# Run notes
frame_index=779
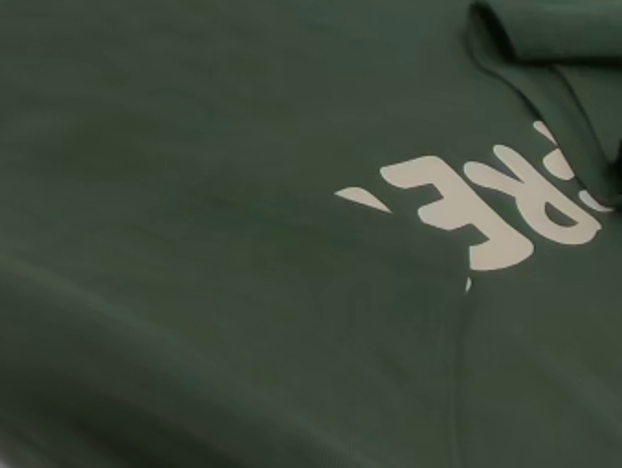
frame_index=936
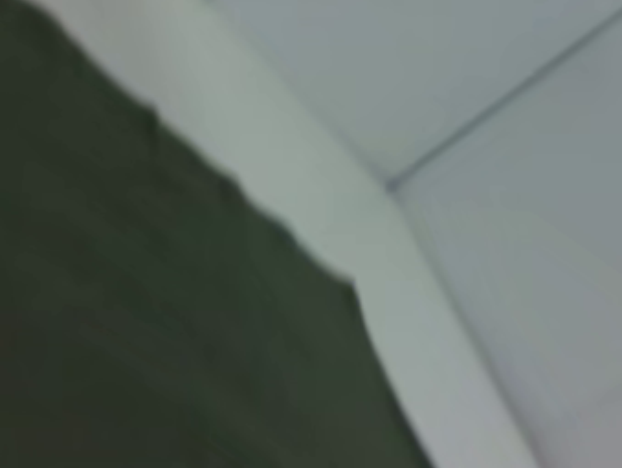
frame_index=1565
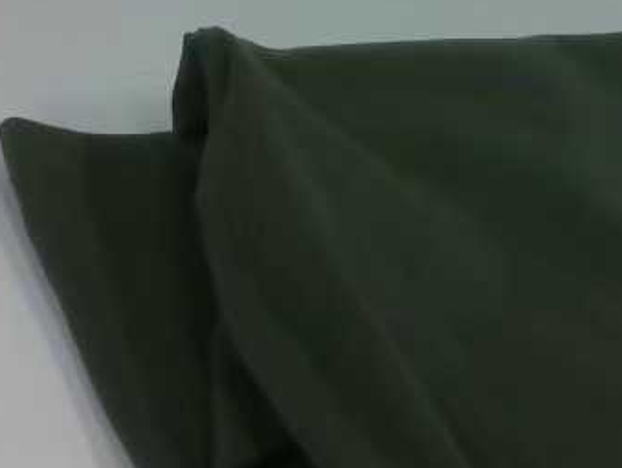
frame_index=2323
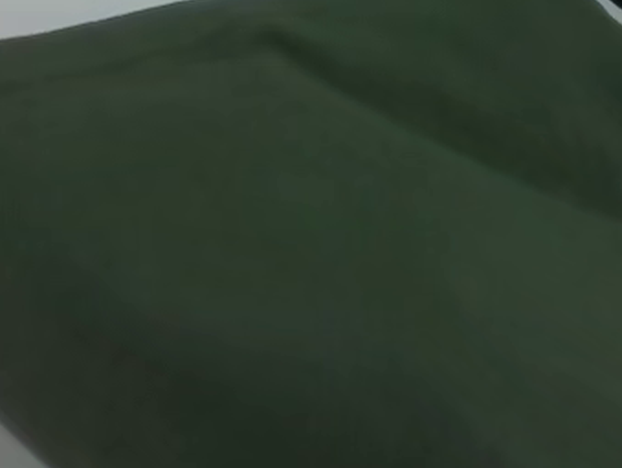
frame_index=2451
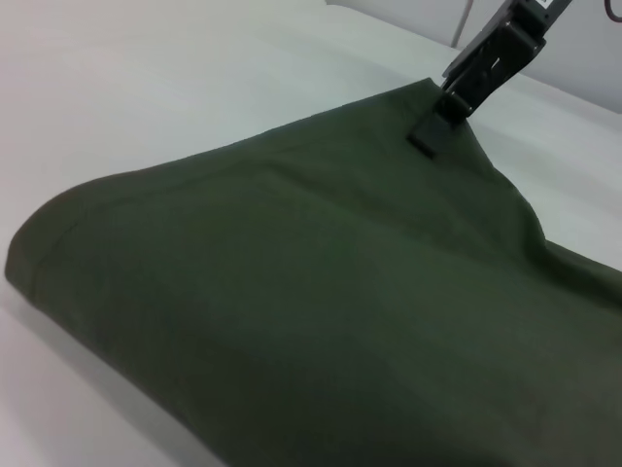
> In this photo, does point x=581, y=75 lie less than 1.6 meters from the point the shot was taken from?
yes
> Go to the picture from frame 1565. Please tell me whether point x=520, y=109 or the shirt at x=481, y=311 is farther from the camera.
point x=520, y=109
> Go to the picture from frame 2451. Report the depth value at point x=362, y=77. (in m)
approximately 0.587 meters
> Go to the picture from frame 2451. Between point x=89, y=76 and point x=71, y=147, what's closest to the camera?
point x=71, y=147
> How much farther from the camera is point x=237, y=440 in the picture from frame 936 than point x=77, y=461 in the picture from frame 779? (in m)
0.250 meters
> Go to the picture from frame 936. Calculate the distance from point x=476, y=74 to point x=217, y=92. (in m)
approximately 0.441 meters
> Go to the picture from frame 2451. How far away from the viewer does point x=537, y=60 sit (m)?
approximately 0.736 meters
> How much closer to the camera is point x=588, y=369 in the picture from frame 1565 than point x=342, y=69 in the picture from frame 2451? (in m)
0.313 meters
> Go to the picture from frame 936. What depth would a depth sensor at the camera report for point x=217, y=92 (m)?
approximately 0.885 meters
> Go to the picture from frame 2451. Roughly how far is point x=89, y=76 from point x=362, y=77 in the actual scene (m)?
approximately 0.266 meters
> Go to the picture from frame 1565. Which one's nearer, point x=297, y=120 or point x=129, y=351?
point x=129, y=351
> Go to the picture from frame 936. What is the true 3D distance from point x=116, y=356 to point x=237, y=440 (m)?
approximately 0.078 meters
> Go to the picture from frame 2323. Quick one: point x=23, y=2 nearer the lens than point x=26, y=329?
no
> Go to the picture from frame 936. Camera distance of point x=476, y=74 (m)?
approximately 1.237 meters
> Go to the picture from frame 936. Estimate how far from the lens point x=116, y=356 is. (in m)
approximately 0.445 meters
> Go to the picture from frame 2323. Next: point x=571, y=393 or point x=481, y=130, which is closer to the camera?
point x=571, y=393
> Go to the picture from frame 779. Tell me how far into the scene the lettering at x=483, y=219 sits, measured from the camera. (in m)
approximately 0.368 meters
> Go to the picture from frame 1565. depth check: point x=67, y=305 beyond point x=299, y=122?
no
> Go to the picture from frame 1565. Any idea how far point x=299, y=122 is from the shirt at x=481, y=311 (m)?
approximately 0.089 meters
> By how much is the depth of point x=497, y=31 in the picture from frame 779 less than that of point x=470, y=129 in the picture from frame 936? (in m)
0.808 meters
